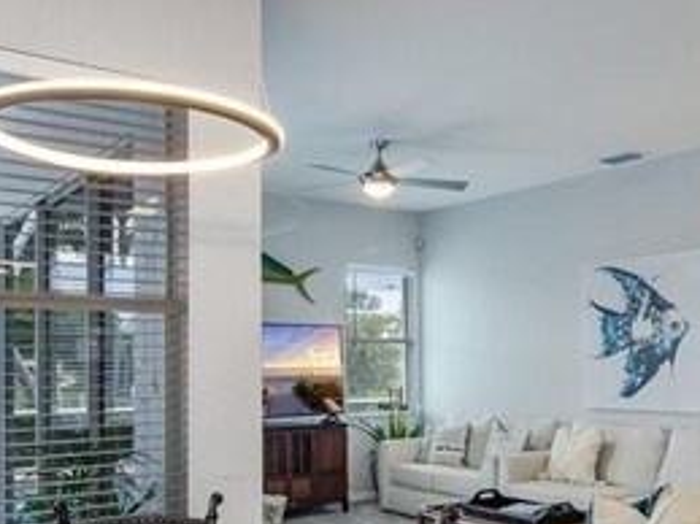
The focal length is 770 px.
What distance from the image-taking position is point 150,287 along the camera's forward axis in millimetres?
2762

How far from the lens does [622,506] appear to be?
3109 mm

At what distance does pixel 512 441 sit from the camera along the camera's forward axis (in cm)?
666

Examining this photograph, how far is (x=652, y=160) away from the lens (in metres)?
6.52

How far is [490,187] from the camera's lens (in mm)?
7482

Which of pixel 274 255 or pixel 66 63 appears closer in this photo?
pixel 66 63

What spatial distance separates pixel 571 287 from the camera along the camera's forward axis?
6997 millimetres

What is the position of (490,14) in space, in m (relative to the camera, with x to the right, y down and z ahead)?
(0.67, -1.15, 3.90)

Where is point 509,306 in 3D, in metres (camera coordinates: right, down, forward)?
(1.55, 0.47, 7.54)

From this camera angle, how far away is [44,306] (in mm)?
2540

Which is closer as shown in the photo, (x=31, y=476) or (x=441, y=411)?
(x=31, y=476)

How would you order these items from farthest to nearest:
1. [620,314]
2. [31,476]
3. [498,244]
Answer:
[498,244]
[620,314]
[31,476]

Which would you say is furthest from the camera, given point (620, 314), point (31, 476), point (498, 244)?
point (498, 244)

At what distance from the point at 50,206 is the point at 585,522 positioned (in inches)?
140

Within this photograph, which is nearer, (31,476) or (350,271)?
(31,476)

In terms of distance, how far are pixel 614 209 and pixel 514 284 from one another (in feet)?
3.94

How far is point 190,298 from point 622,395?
4.78 meters

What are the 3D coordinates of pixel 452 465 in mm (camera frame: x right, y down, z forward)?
(932, 1878, 6855)

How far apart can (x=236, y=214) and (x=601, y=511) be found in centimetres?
189

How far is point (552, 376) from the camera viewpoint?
7.07 m

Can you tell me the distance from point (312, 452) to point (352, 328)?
5.21 ft

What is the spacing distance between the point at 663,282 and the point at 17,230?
17.1 feet

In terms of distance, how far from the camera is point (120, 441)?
8.68 ft
